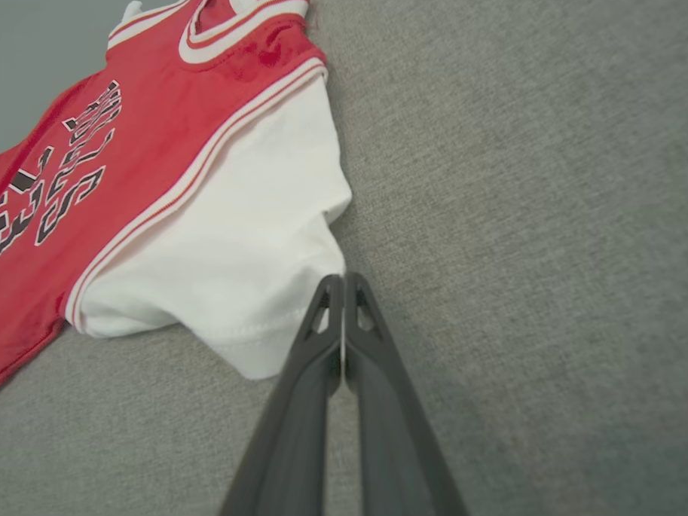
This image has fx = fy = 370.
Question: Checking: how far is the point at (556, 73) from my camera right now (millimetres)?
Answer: ~113 mm

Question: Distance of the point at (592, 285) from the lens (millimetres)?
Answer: ~92 mm

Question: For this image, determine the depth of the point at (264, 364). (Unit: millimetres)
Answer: ~116 mm

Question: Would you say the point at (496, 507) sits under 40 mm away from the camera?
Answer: no

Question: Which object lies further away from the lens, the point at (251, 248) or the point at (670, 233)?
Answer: the point at (251, 248)

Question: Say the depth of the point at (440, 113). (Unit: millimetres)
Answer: ~125 mm

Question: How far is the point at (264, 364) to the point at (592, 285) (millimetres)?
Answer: ~93 mm

